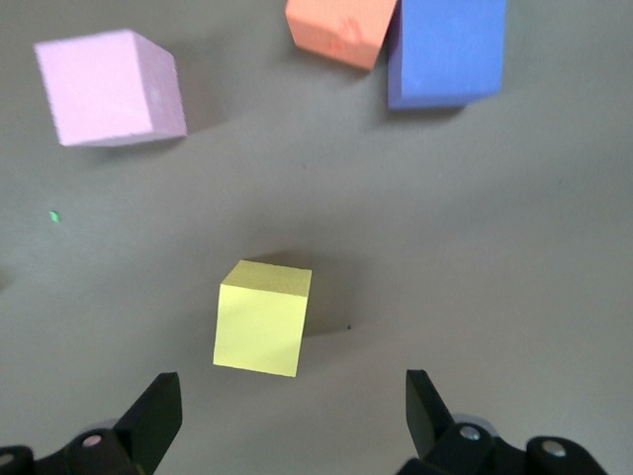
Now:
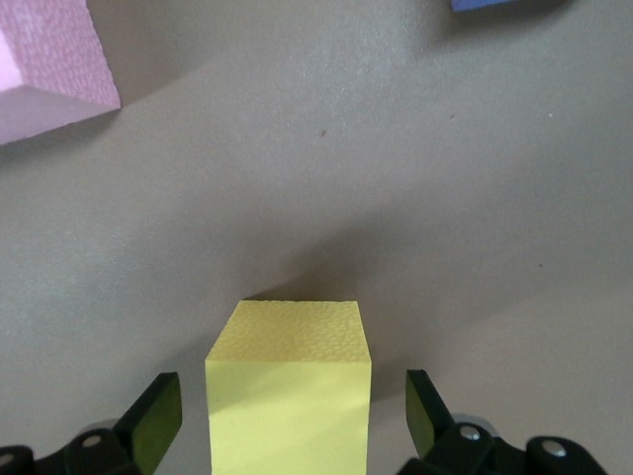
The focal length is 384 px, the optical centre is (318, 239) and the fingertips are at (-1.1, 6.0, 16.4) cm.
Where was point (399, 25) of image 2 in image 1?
[356, 111]
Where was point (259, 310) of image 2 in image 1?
[252, 266]
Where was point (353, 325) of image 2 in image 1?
[305, 281]
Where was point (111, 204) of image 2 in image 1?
[172, 191]
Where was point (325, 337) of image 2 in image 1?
[287, 284]
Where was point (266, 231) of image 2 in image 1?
[262, 220]
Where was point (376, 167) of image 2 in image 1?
[333, 191]
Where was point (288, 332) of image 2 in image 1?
[267, 279]
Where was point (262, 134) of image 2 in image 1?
[268, 162]
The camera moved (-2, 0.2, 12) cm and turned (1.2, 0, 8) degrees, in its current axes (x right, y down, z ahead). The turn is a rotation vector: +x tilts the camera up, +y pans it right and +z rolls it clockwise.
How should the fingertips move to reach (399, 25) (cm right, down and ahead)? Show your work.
Match in image 1: (356, 111)
Lens distortion: small
With the camera's turn undone = (356, 111) rotated by (-1.2, 0, -8) degrees = (338, 116)
Shift in y = 116 - 25 = 91 px
Pixels from centre = 116 - 239 = -123 px
Depth = (focal length * move down - pixels from centre * move ahead) / shift = (384 * 0.2 - (-123) * 12) / 91 = (76.8 - (-1476)) / 91 = 1552.8 / 91 = 17.1 cm
Right of the camera = (x - centre x) * depth / focal length = (399 - 318) * 17.1 / 384 = 3.6 cm
Down from the camera = (y - centre y) * depth / focal length = (25 - 239) * 17.1 / 384 = -9.5 cm
Offset = (right, down, depth) - fingertips = (3.6, -9.5, 17.1) - (-1.1, 6.0, 16.4) = (4.7, -15.5, 0.7) cm
Between the fingers? no
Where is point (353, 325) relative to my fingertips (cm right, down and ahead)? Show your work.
Match in image 1: (305, 281)
Lens distortion: small
With the camera's turn undone = (305, 281) rotated by (-1.2, 0, -8) degrees = (312, 291)
Shift in x = 312 - 353 = -41 px
Pixels from centre = 312 - 318 = -6 px
Depth = (focal length * move right - pixels from centre * move ahead) / shift = (384 * (-2) - (-6) * 12) / (-41) = (-768 - (-72)) / (-41) = -696 / (-41) = 17.0 cm
Right of the camera = (x - centre x) * depth / focal length = (353 - 318) * 17.0 / 384 = 1.5 cm
Down from the camera = (y - centre y) * depth / focal length = (325 - 239) * 17.0 / 384 = 3.8 cm
Offset = (right, down, depth) - fingertips = (1.5, 3.8, 17.0) - (-1.1, 6.0, 16.4) = (2.6, -2.2, 0.6) cm
Between the fingers? no
